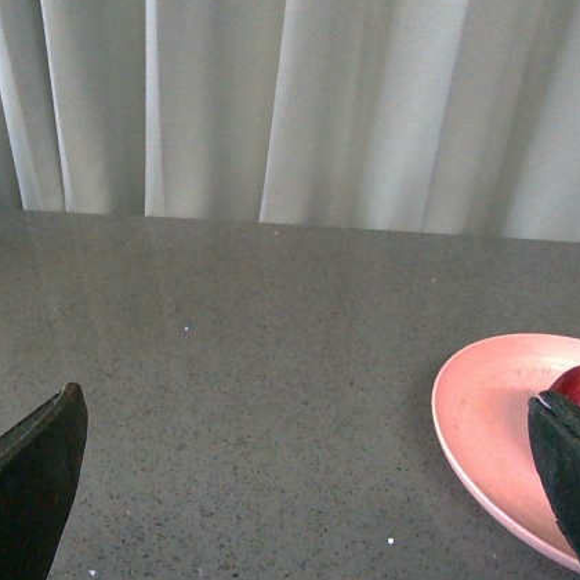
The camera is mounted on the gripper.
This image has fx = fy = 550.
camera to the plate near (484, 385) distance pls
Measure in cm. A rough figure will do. The distance between the lens and the plate near (484, 385) is 46 centimeters.
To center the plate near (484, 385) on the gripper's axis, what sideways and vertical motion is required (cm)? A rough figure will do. In the gripper's frame, pointing the fingers straight at the plate near (484, 385) calls for a shift of 18 centimeters right and 23 centimeters down.
